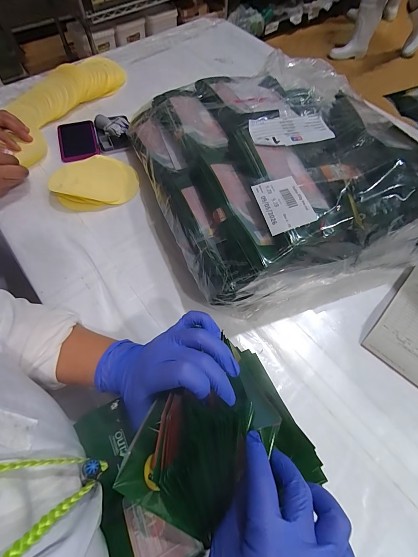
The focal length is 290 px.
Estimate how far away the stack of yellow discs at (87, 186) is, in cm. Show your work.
Endpoints: (50, 191), (137, 173)
Real size ≈ 15.0 cm
Size in pixels = √((137 − 50)² + (191 − 173)²) = 89 px
Depth = focal length × real size ÷ size in pixels = 290 × 15.0 ÷ 89 = 48.9 cm
